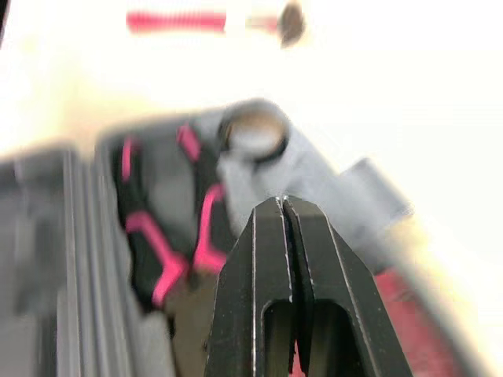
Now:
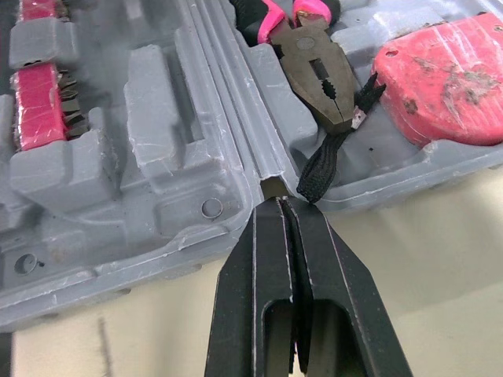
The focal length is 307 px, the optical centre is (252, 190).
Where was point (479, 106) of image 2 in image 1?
out of view
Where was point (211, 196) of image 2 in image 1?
out of view
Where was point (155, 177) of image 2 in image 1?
out of view
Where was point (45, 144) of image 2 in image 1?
out of view
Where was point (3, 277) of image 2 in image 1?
out of view
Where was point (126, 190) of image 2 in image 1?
out of view
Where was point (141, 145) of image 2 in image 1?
out of view
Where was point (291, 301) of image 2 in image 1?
on the gripper
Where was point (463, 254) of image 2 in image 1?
out of view
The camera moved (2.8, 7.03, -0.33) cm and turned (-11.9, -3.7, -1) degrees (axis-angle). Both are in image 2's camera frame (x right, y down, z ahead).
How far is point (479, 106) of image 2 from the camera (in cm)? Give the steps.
In image 1: out of view, so can't triangulate
Estimated depth ≈ 10.1 cm
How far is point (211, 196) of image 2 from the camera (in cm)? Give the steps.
In image 1: out of view, so can't triangulate
Estimated depth ≈ 11.7 cm
